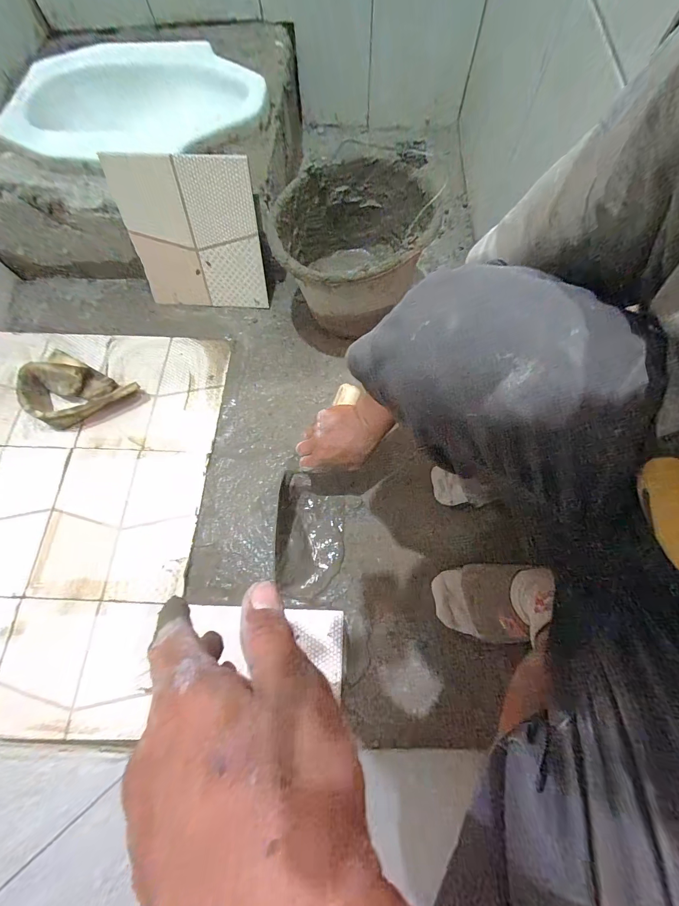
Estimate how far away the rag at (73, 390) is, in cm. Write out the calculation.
Edges: (16, 384), (140, 391)
Physical span: about 22.5 cm
Span in the image = sqrt((140 - 16)^2 + (391 - 384)^2) = 124 px
Focal length: about 340 px
Distance = focal length * physical span / span in the image = 340 * 22.5 / 124 = 61.7 cm
